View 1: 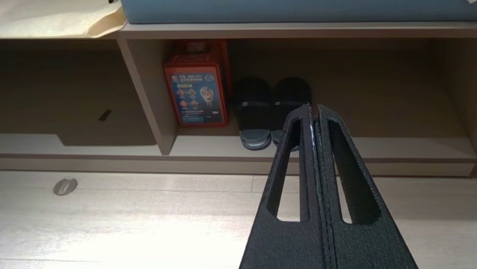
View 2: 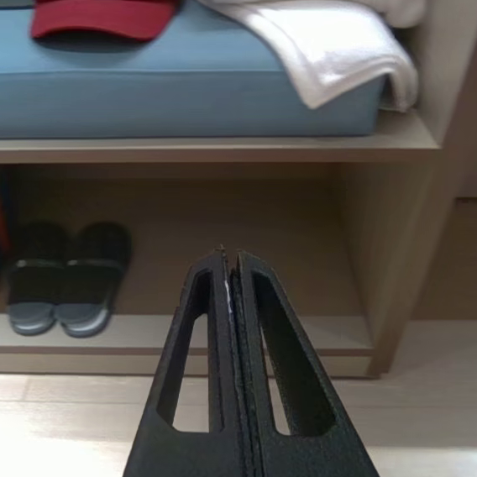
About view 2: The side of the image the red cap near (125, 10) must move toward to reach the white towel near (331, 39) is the right.
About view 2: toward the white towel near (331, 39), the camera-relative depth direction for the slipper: closer
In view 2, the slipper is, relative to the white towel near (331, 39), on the left.
